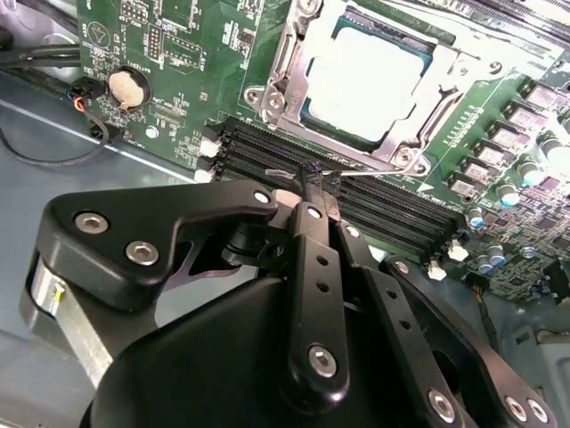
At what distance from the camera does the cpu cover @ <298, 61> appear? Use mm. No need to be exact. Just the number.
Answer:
157
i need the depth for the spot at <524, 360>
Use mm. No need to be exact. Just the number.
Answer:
182
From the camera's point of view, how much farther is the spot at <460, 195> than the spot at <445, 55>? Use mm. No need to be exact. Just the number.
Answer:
47
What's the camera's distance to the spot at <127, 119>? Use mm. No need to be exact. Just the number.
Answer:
208
